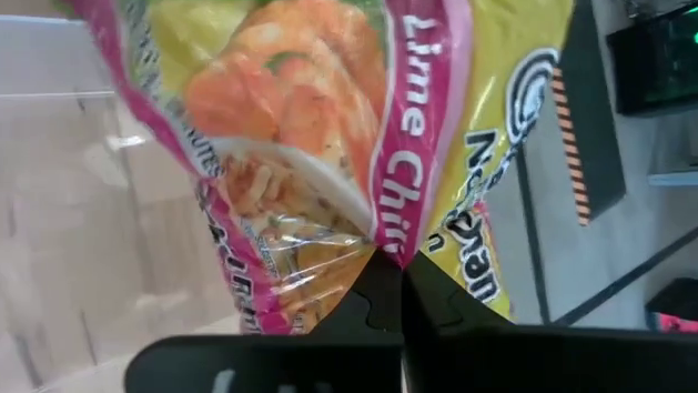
Between the lime packet at (326, 141) and the surface at (664, 98), the one more in the foreground is the lime packet at (326, 141).
The z-distance from the camera to the surface at (337, 273) is 9.6 cm.
The picture puts the surface at (24, 56) at a depth of 13.9 cm.
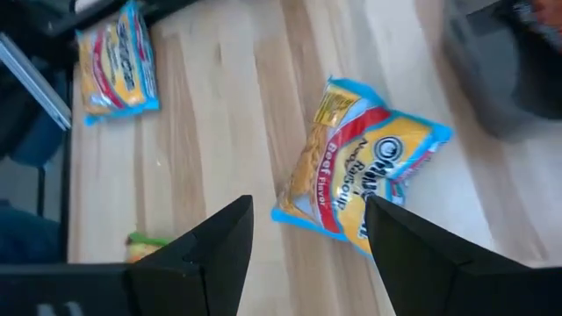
Between the packet at (360, 188) and the surface at (292, 70), the one more in the foreground is the packet at (360, 188).
The z-distance from the camera to the surface at (540, 61) is 22.6 cm.
The picture puts the surface at (321, 238) at a depth of 26.7 cm.
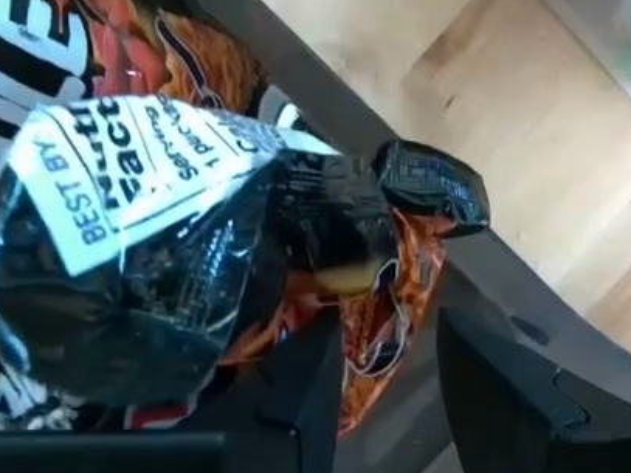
Between the dark fire noodle packet at (137, 253) and the surface at (549, 293), the one more in the foreground is the dark fire noodle packet at (137, 253).
The z-distance from the camera to the surface at (126, 275) is 7.2 cm.
The picture puts the surface at (27, 205) at a depth of 6.6 cm.
